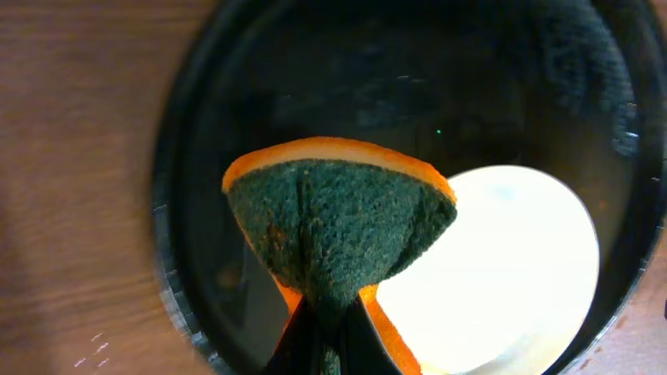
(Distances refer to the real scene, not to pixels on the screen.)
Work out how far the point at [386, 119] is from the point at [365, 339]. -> 16.8 centimeters
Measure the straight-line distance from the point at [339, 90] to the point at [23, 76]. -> 16.6 centimeters
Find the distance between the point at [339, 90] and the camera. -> 20.4 centimeters
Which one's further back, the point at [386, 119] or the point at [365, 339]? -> the point at [386, 119]
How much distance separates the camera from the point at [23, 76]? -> 17.2 centimeters
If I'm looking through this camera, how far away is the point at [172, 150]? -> 18.2 centimeters
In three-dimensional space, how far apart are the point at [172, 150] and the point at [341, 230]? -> 14.1 centimeters
